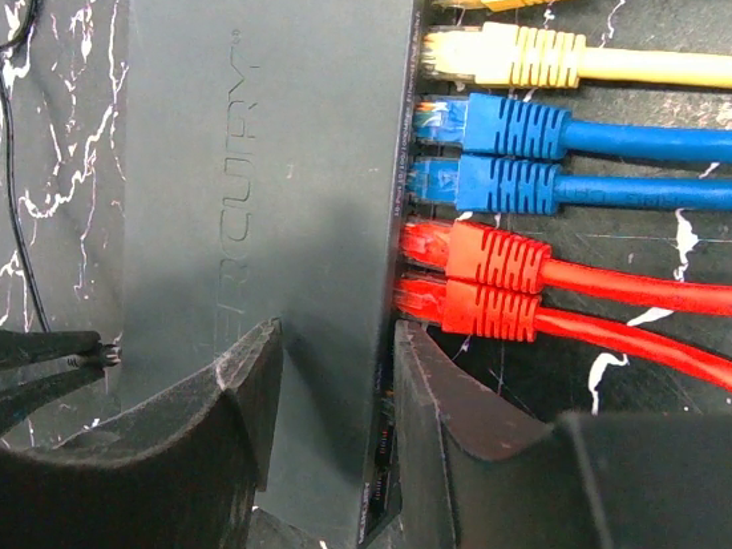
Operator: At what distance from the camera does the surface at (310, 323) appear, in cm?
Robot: 15.0
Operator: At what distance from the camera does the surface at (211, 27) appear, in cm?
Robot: 15.5
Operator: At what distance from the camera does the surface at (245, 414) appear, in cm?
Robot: 10.3
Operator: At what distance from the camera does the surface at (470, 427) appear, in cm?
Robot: 7.8
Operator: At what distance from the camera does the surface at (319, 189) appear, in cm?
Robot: 14.5
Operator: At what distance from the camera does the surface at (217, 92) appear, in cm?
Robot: 15.7
